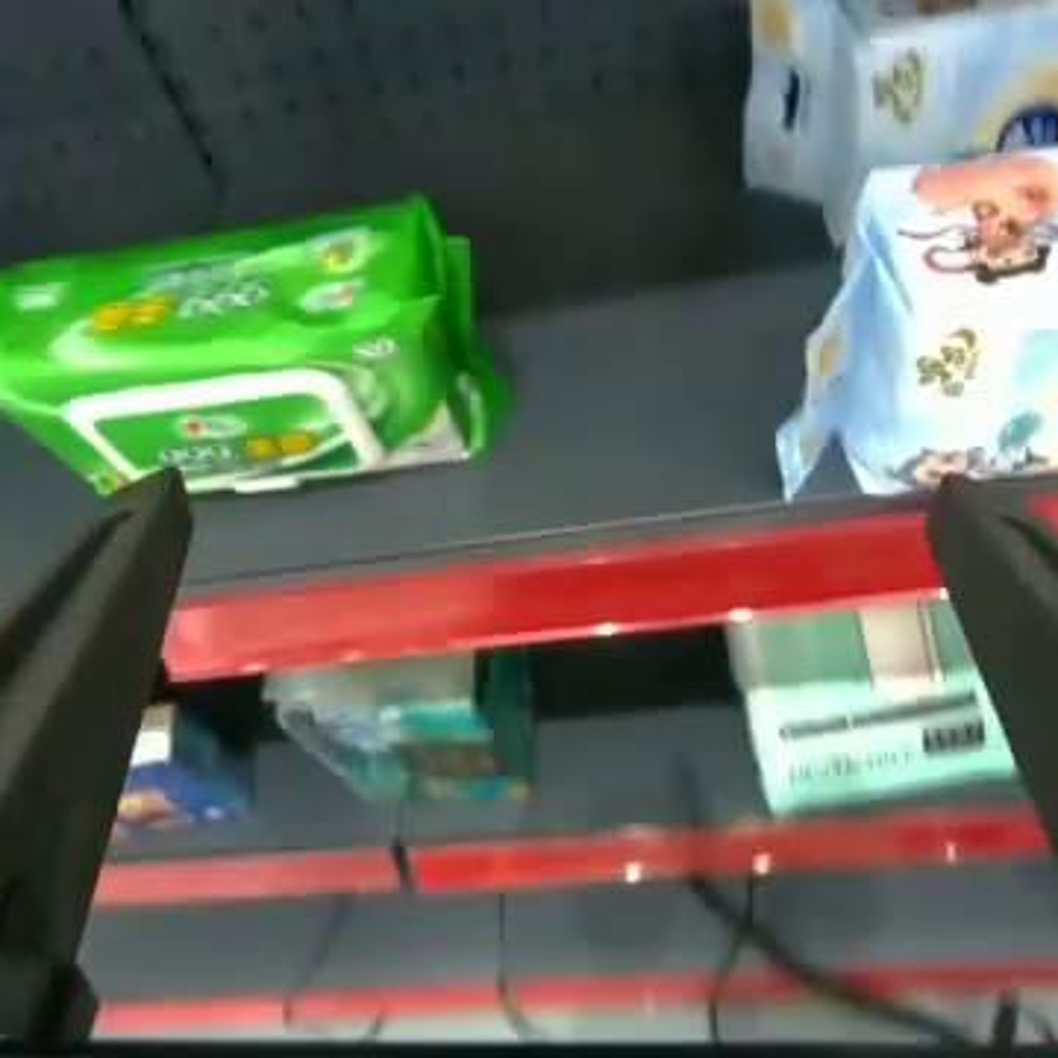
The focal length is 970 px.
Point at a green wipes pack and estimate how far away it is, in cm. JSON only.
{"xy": [254, 357], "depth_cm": 34.8}
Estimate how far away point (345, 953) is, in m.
1.012
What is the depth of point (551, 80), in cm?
52.0
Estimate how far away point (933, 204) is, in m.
0.306
